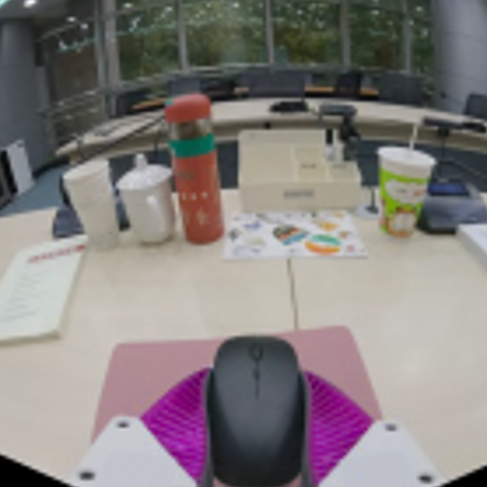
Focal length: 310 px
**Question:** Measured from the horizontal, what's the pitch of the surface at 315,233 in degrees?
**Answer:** 1 deg

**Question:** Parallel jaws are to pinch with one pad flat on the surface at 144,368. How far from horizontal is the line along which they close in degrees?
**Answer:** 89 deg

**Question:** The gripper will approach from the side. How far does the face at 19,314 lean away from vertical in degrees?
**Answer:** 89 deg

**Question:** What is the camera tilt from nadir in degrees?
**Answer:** 58 deg

